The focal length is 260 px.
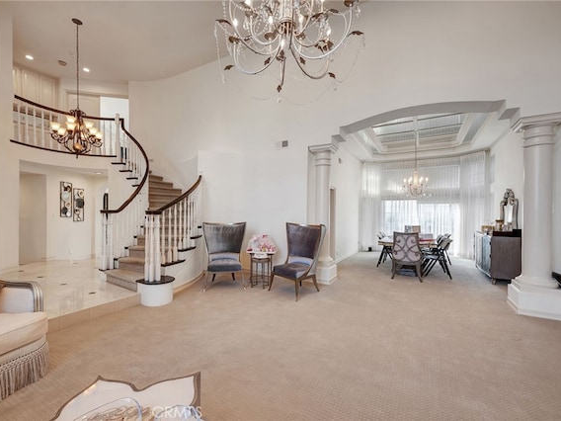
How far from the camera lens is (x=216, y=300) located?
393cm

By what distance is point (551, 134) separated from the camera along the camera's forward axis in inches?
135

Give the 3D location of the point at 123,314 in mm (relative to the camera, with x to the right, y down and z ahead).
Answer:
(-2028, 1346, 3360)

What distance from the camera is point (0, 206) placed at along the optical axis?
14.7 feet

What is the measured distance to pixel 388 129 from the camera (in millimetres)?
7077

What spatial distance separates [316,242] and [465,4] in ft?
13.5

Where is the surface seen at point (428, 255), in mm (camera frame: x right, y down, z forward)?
(3345, 1016, 5942)

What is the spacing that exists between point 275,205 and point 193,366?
349 cm

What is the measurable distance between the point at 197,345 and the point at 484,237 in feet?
19.7

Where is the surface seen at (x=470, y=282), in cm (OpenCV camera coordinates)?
(372, 140, 514)

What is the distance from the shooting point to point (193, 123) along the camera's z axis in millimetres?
6727

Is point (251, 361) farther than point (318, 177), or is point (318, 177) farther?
point (318, 177)

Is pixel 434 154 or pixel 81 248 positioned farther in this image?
pixel 434 154

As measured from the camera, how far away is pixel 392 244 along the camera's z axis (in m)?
5.92

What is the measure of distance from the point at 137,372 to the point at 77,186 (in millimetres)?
6677

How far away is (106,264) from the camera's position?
4.49 m

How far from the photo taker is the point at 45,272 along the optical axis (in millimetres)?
5116

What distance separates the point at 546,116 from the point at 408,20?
2409 mm

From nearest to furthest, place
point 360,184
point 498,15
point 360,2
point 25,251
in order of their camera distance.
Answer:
point 498,15 → point 360,2 → point 25,251 → point 360,184

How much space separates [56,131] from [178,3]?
3360 mm

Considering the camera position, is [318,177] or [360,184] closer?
[318,177]

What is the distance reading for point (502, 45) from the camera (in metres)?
3.62

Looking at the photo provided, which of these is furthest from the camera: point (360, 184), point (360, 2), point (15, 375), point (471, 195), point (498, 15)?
point (360, 184)
